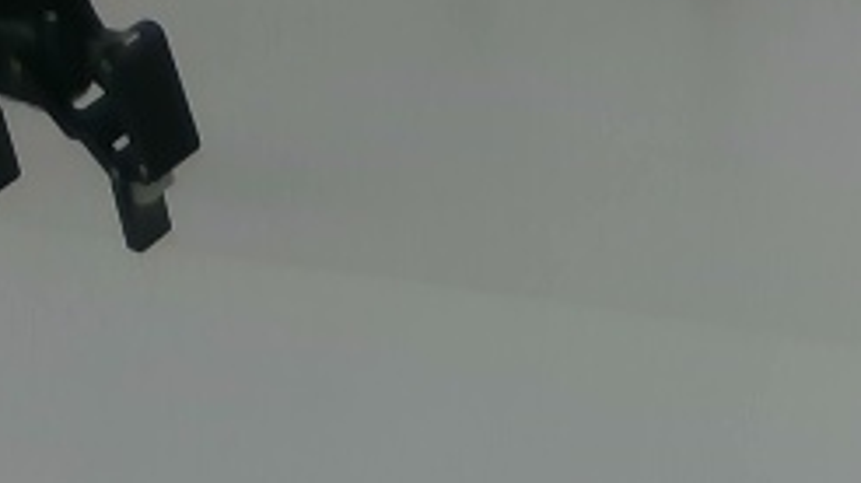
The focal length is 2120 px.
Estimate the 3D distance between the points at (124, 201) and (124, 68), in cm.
7.1
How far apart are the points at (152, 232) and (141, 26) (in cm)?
9.4
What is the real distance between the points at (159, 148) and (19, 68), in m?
0.065
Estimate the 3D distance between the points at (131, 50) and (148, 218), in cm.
8.2
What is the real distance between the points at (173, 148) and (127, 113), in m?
0.027
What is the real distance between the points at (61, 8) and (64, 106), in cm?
4.2
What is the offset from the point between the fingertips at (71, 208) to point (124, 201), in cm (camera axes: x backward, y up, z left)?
4.9, -0.1, -2.9
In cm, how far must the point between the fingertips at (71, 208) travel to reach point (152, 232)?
5.8
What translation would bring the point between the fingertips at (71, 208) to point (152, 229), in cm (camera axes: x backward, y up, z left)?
4.1, -1.2, -4.0
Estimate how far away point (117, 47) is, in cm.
82.4
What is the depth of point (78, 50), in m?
0.841
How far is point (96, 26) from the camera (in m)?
0.847
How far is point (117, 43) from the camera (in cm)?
82.5
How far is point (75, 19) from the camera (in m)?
0.840
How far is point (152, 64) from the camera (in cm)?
83.7
